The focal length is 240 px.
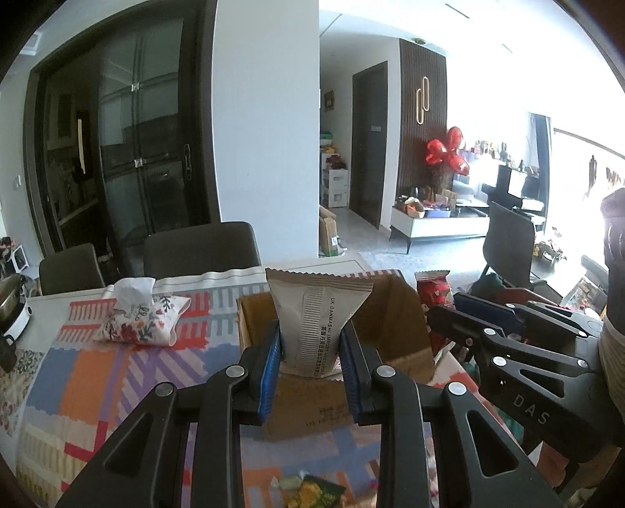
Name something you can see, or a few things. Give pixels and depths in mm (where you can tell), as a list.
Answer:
- open cardboard box (395, 332): 363 mm
- colourful patterned cloth (90, 371)
- floral tissue pack (141, 321): 376 mm
- grey-beige snack packet (318, 313): 110 mm

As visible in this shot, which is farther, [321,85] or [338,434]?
[321,85]

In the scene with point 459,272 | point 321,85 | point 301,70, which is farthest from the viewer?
point 321,85

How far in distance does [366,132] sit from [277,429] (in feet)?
11.29

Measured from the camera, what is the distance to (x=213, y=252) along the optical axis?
67.1cm

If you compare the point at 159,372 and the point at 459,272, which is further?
the point at 459,272

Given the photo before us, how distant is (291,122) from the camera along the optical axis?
1162mm

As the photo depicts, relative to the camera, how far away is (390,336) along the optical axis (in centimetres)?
37.4

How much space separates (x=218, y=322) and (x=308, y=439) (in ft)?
0.98

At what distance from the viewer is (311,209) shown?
1.46 metres

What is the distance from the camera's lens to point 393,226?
8.148 ft

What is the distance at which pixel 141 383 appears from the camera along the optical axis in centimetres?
31.3

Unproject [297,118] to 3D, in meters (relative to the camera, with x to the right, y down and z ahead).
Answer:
(-0.065, -0.820, 1.156)

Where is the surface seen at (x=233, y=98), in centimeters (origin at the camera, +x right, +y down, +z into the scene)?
(-40.5, -88.7, 100.1)

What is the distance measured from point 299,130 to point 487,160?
2.88 meters

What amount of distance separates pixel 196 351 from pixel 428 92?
9.234 ft

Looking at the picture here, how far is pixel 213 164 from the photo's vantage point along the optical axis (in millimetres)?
1151

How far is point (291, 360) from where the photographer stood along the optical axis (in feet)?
0.37
